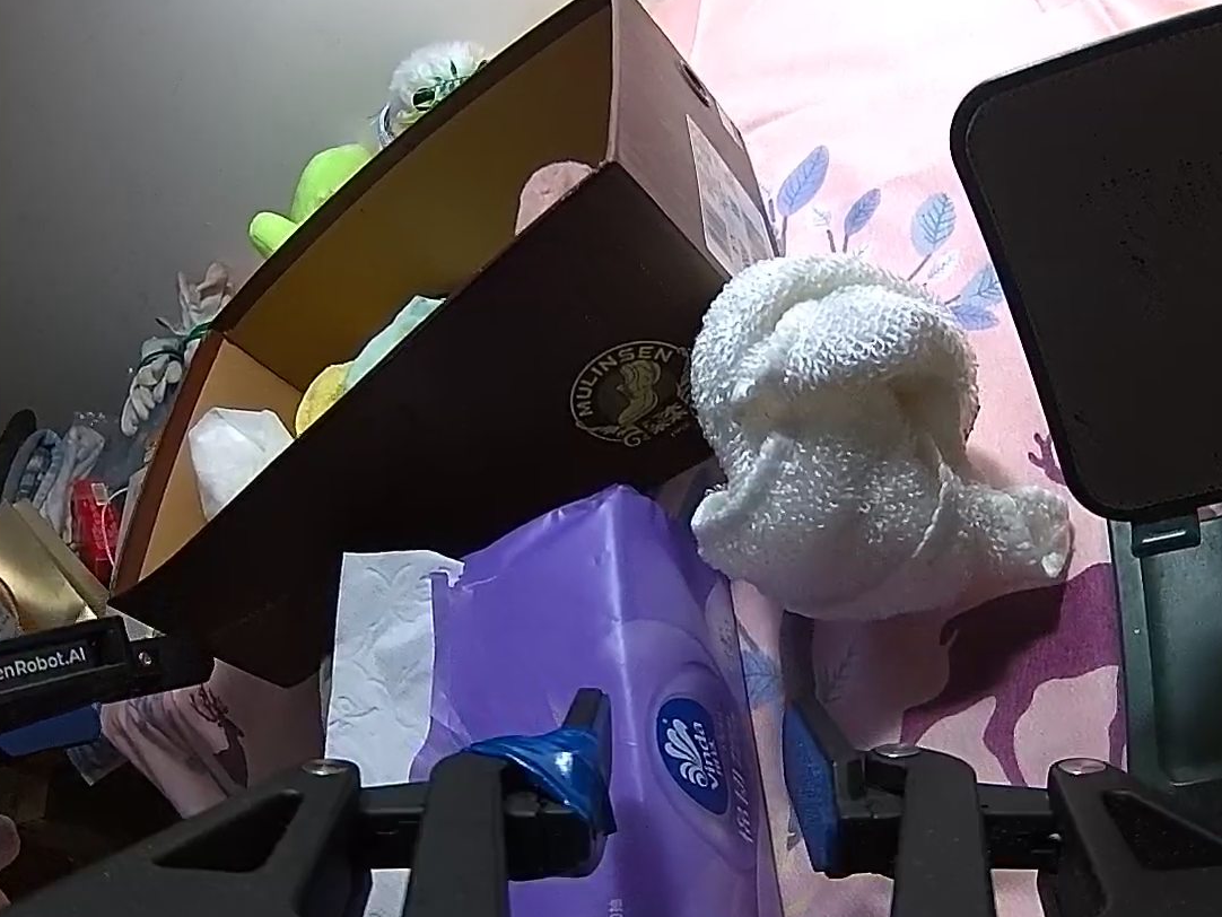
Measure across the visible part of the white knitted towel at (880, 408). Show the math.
Actual size ≈ 8.4 cm
Edges: (878, 269), (884, 617)
Apparent size = √((884 − 878)² + (617 − 269)²) = 348 px
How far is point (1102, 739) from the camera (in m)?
0.18
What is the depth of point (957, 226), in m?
0.29
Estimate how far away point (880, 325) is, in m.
0.18
